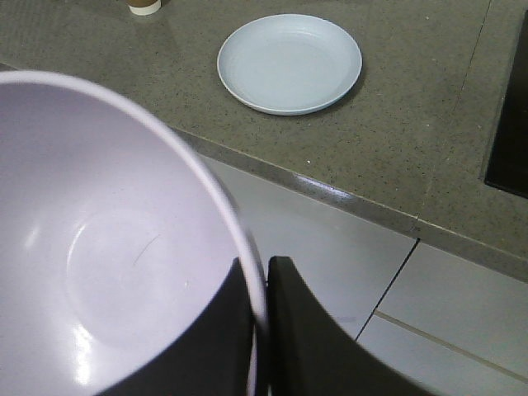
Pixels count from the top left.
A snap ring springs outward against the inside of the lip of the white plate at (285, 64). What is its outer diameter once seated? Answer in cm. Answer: ~21.2 centimetres
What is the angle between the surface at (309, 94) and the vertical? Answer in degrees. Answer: ~87 degrees
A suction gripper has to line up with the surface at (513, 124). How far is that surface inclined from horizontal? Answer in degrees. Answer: ~1 degree
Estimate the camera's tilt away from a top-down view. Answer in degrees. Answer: ~32 degrees
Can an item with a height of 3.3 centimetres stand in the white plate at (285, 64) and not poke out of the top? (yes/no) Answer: no
